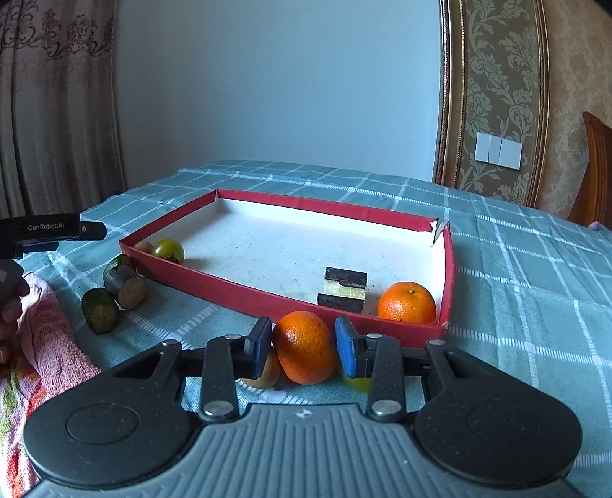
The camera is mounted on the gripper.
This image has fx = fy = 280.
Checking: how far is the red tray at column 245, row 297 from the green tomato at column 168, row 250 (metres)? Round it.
0.11 metres
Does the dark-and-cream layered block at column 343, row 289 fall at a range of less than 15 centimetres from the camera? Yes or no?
no
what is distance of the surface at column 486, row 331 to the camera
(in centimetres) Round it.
20 centimetres
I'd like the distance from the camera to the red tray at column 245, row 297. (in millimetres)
208 millimetres
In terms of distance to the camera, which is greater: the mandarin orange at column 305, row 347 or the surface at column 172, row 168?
the surface at column 172, row 168
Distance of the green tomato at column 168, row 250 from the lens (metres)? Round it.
0.26 metres
